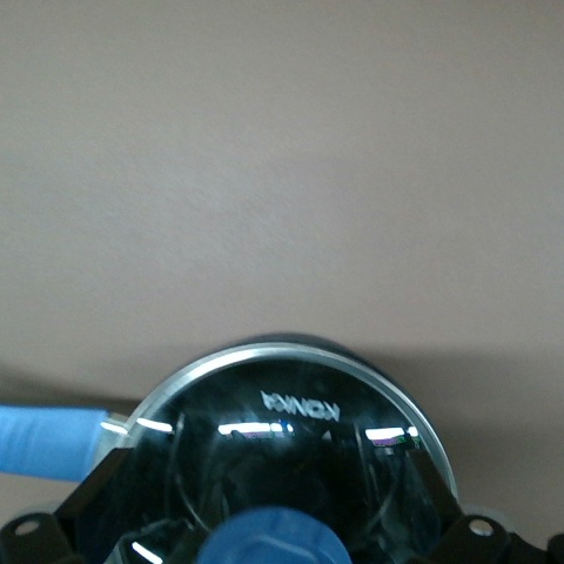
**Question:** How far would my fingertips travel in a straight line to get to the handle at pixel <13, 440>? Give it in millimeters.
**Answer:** 152mm

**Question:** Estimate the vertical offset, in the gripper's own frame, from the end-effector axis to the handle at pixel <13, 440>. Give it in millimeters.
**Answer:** 21mm down

